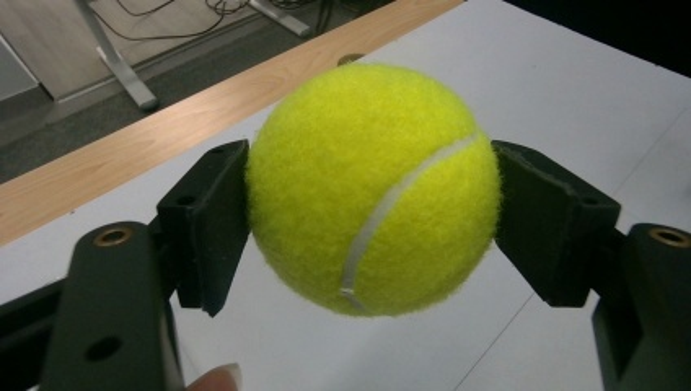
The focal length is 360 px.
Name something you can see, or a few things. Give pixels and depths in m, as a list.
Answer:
- ball (372, 186): 0.064 m

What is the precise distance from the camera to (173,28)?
5.933ft

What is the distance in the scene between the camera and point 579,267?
0.242ft

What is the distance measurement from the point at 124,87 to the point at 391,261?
5.711 feet

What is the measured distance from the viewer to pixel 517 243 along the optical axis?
0.287ft

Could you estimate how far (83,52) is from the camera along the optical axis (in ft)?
5.449

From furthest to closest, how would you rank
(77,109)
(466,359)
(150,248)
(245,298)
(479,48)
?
(77,109) > (479,48) > (245,298) > (466,359) > (150,248)

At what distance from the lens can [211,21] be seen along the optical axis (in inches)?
73.12

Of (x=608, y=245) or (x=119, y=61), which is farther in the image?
(x=119, y=61)

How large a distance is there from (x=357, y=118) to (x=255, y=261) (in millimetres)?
223

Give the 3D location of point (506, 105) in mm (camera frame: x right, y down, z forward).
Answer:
(174, -99, 383)

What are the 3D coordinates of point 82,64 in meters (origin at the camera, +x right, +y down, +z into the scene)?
(-1.207, -0.603, 1.607)

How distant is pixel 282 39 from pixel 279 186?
1883 mm

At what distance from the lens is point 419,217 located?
0.212 ft

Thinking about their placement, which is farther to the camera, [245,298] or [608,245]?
[245,298]

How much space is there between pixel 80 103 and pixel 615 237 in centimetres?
182.6

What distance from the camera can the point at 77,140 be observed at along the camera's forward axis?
4.298 ft

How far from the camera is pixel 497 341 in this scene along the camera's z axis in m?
0.237
